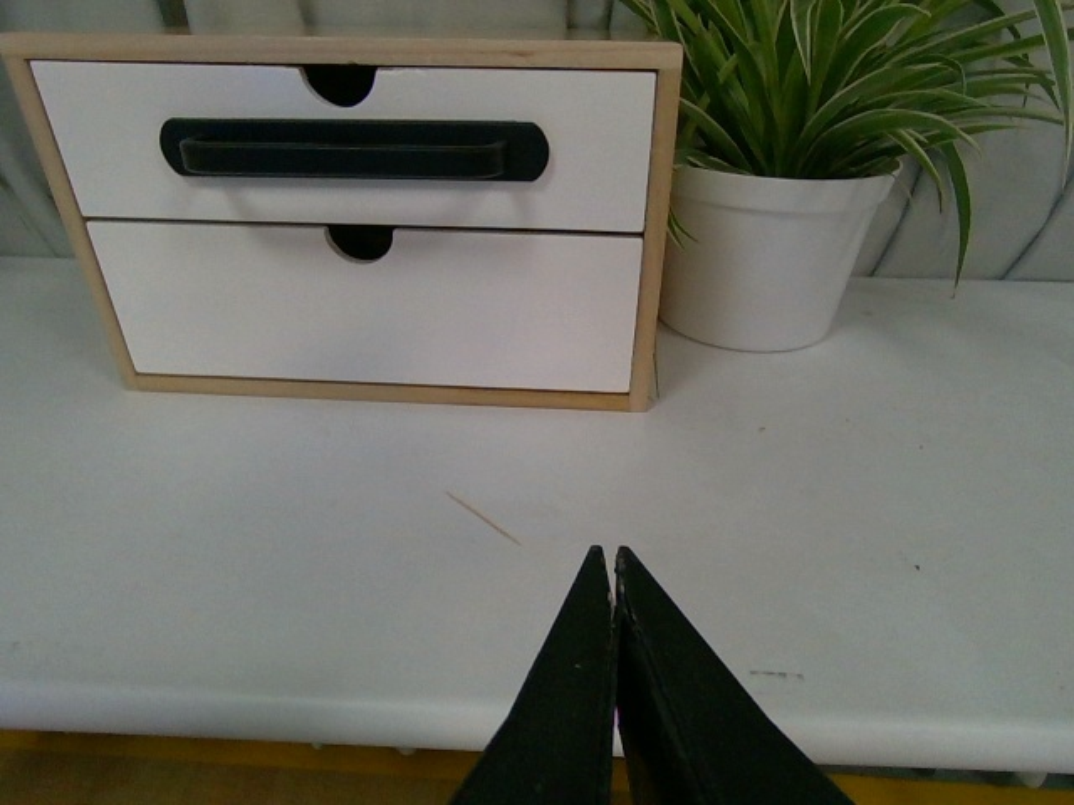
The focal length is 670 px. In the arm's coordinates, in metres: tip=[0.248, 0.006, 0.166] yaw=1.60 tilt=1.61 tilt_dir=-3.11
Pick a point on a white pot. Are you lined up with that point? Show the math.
White pot: at (766, 250)
Spot straight below the gripper: below the image
Offset right in the image ≈ 0.148 m
Offset up in the image ≈ 0.384 m
Image right, in the arm's axes = (cos(yaw), sin(yaw)) = (cos(1.60), sin(1.60)) = (-0.029, 1.000)
Image up, in the arm's axes = (-sin(yaw), cos(yaw)) = (-1.000, -0.029)
Move = offset right · image right + offset up · image up = 0.148 · (-0.029, 1.000) + 0.384 · (-1.000, -0.029) = (-0.388, 0.137) m
New position = tip + move = (0.248, 0.006) + (-0.388, 0.137) = (-0.140, 0.143) m
Distance to move = √((-0.388)² + 0.137²) = 0.411 m
Lined up (within 0.02 m)? 0.411 ≥ 0.02, so no
